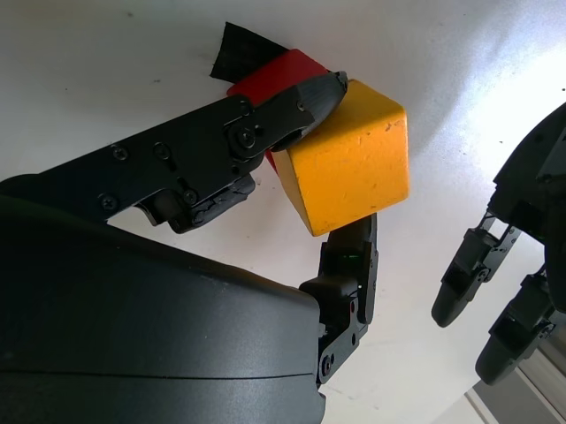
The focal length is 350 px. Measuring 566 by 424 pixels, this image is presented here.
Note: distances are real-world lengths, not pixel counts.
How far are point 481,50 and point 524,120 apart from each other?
91 mm

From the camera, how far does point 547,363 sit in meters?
2.061

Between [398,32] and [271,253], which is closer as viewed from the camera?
[398,32]

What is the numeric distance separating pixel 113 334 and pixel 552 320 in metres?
0.228

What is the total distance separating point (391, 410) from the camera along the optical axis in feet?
2.137

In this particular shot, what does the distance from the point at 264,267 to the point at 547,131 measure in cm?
21.9

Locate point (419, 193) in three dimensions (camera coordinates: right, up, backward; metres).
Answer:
(0.113, 0.017, -0.303)

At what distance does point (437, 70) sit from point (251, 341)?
22.8cm

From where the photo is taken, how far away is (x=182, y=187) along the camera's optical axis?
84 mm

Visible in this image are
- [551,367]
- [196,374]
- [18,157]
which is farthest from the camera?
[551,367]

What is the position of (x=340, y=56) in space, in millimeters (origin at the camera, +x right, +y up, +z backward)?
(30, 93, -207)

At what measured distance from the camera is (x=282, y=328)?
0.080 metres

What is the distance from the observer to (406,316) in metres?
0.434

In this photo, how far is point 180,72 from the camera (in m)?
0.186

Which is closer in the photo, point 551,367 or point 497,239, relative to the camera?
point 497,239

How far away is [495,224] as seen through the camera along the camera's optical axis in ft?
0.780

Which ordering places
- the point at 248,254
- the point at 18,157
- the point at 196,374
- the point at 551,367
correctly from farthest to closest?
the point at 551,367, the point at 248,254, the point at 18,157, the point at 196,374

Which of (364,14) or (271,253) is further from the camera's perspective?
(271,253)

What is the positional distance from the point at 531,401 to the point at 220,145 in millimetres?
2512

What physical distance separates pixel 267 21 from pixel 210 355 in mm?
174

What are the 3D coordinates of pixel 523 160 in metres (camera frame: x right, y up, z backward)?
(0.140, 0.032, -0.206)

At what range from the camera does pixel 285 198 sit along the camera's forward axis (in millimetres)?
257

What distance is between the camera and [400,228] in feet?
1.066
